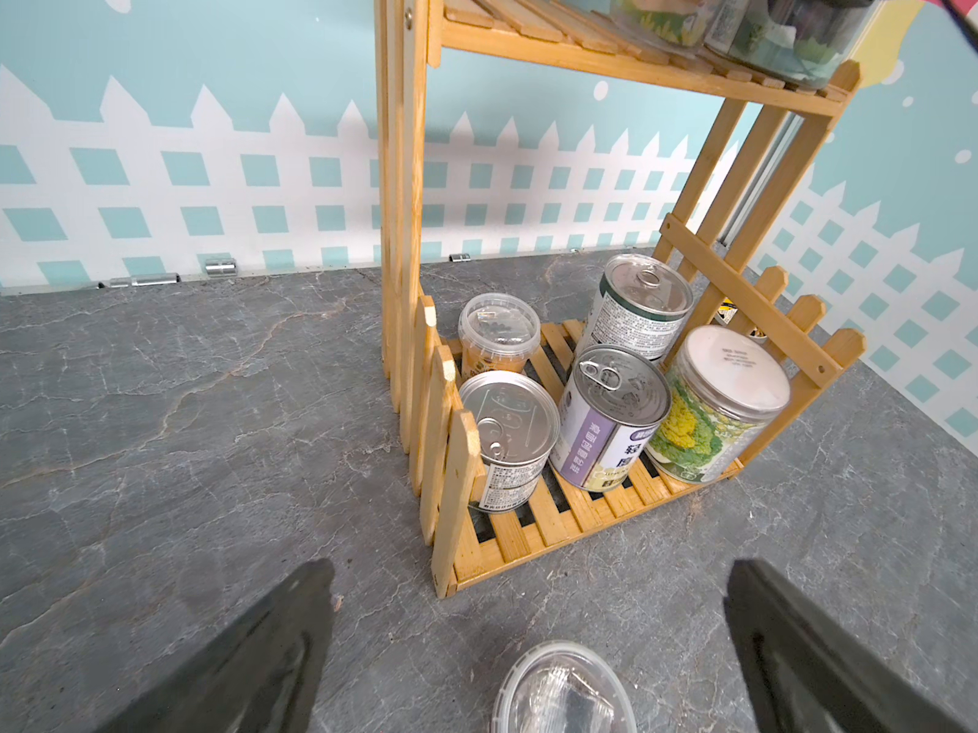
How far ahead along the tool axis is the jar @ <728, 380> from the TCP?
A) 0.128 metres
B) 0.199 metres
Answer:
B
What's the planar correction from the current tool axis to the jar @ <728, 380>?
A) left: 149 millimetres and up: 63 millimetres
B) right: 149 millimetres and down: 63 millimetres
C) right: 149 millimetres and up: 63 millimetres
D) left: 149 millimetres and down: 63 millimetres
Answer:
B
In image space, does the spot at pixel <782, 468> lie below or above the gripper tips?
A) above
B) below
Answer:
A
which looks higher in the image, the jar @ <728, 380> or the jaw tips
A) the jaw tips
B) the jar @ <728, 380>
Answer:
B
